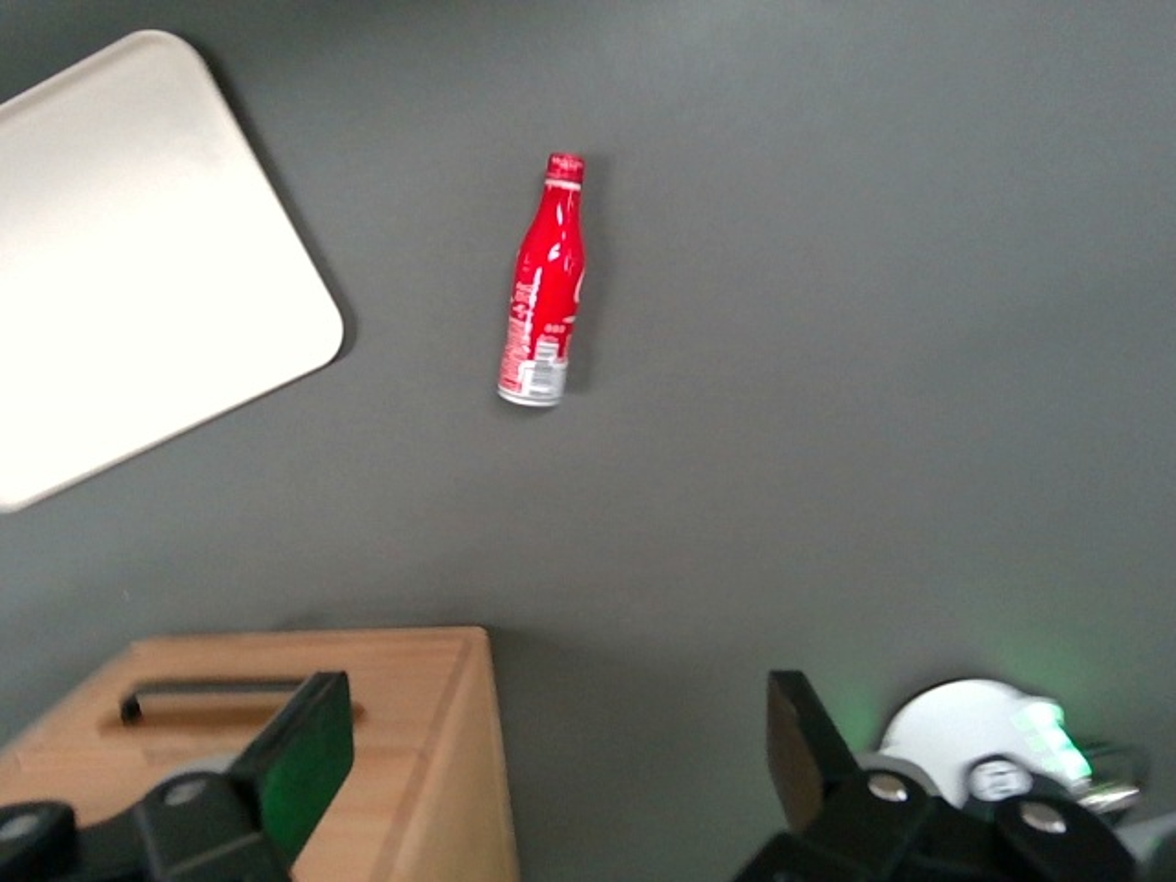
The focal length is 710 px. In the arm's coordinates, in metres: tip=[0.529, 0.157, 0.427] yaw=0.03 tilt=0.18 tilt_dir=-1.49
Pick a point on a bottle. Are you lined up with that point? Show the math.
Bottle: at (548, 271)
Spot straight below the gripper: (579, 341)
Error right in the picture ≈ -0.019 m
Error up in the picture ≈ 0.060 m
Picture right, in the arm's axes = (cos(yaw), sin(yaw)) = (cos(0.03), sin(0.03)) = (1.000, 0.030)
Picture up, in the arm's axes = (-sin(yaw), cos(yaw)) = (-0.030, 1.000)
Move = error right × picture right + error up × picture up = -0.019 × (1.000, 0.030) + 0.060 × (-0.030, 1.000) = (-0.021, 0.059) m
Target = tip + move = (0.529, 0.157) + (-0.021, 0.059) = (0.508, 0.216) m
Distance to move = √((-0.021)² + 0.059²) = 0.063 m
Lined up (within 0.02 m)? 0.063 ≥ 0.02, so no
